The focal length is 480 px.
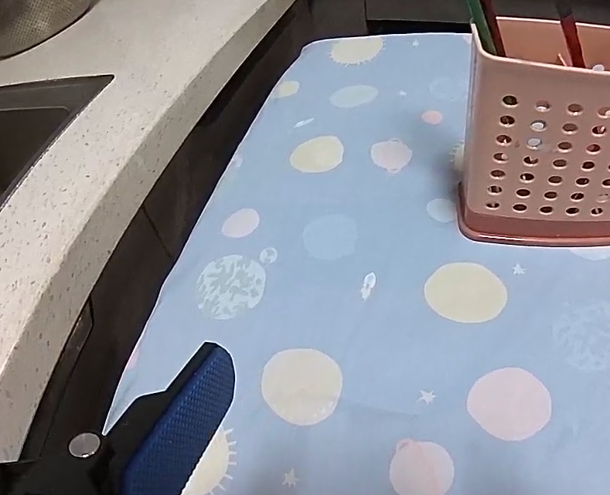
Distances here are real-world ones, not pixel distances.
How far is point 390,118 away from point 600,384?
11.56 inches

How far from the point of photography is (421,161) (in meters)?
0.381

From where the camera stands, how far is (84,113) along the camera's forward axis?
1.375 ft

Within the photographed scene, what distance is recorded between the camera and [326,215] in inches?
14.13

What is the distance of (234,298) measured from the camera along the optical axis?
1.069 ft

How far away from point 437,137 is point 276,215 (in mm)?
159

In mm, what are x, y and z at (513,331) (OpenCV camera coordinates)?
(127, 55, 271)

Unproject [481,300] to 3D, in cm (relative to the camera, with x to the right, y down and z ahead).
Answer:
(11.2, 3.5, 29.1)

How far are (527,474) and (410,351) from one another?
0.334 ft

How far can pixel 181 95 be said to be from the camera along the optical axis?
0.408 m

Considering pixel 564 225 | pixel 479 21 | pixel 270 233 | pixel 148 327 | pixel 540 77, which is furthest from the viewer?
pixel 270 233

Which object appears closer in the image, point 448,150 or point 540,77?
point 540,77

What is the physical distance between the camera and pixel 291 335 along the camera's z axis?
30.0 cm

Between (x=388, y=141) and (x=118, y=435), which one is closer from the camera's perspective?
(x=118, y=435)

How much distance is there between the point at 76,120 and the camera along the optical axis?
1.361 feet

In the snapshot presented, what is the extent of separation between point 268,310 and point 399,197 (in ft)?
0.438

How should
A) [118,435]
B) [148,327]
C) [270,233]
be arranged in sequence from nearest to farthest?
[118,435] → [148,327] → [270,233]

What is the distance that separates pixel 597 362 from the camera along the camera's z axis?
0.244 metres

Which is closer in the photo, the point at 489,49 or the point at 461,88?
the point at 489,49

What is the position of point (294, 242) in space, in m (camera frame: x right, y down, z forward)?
(-0.007, -0.003, 0.347)

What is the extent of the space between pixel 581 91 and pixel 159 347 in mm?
307

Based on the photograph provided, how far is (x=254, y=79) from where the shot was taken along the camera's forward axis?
0.541m

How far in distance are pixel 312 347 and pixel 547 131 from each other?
193mm
